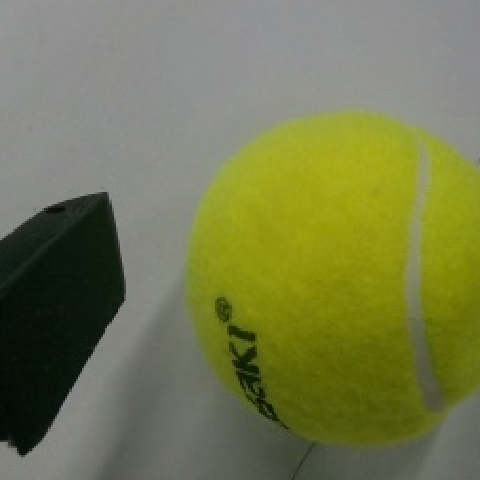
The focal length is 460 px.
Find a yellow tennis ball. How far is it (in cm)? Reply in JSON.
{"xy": [352, 281], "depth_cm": 6.4}
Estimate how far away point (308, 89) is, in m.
0.146
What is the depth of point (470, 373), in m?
0.075
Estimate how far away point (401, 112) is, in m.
0.146
